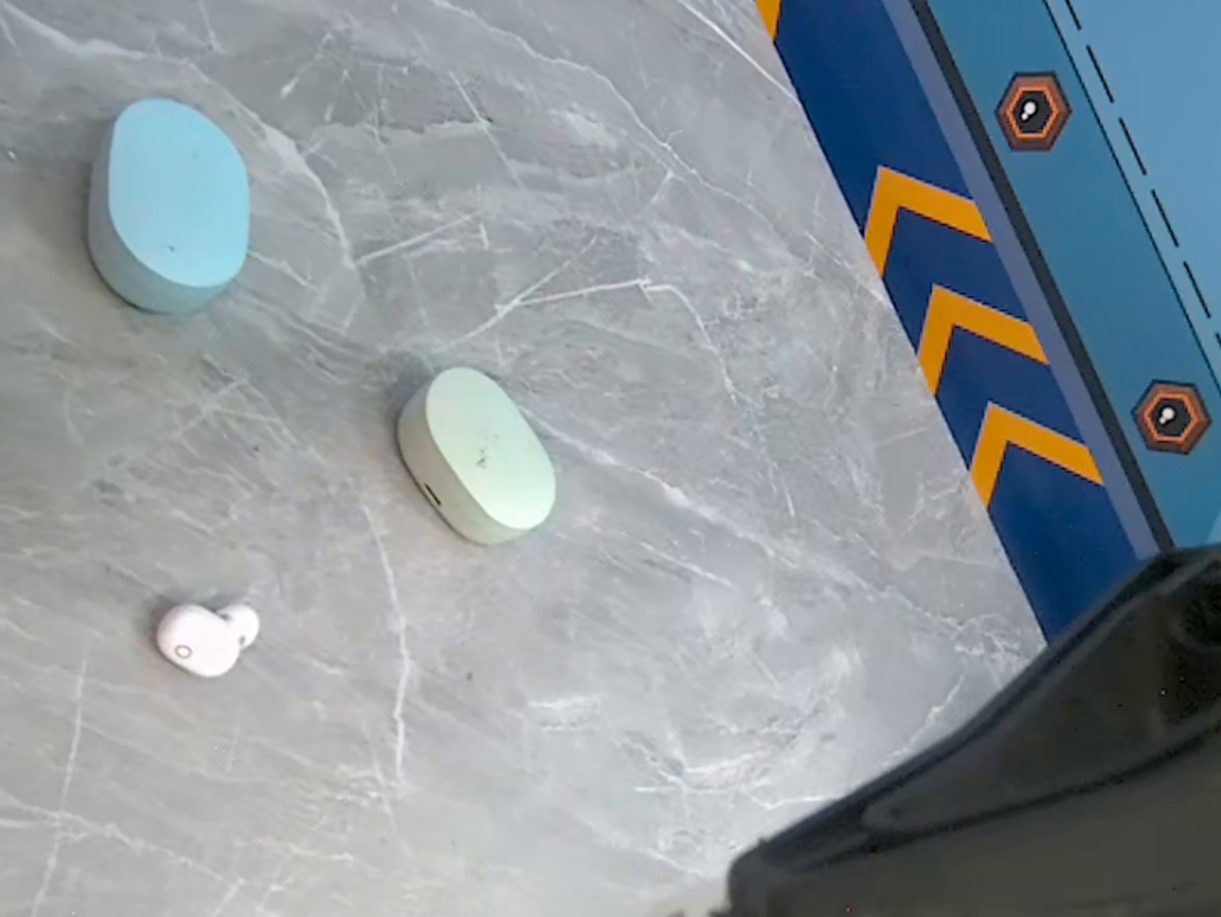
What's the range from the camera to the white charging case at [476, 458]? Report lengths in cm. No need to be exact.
Approximately 39 cm.
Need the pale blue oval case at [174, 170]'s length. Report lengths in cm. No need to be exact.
I'd put the pale blue oval case at [174, 170] at 6 cm.
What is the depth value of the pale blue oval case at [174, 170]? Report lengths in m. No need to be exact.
About 0.34 m from the camera.
